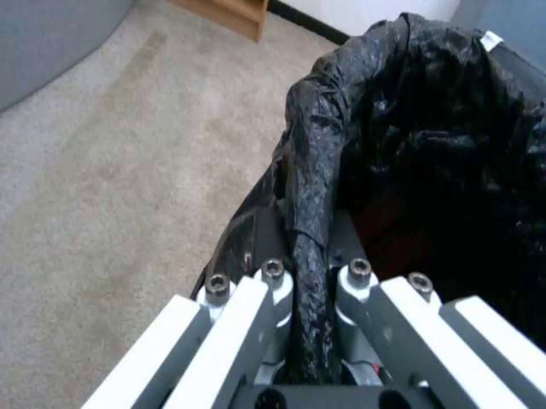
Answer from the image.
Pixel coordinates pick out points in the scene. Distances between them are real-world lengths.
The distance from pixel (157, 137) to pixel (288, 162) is 55 cm.
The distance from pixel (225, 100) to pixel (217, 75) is 10 cm.
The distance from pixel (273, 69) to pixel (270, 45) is 15 cm.
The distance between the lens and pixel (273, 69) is 95 cm.
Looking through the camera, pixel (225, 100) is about 75 cm away.
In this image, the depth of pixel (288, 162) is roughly 11 cm.
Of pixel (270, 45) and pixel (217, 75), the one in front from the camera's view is pixel (217, 75).
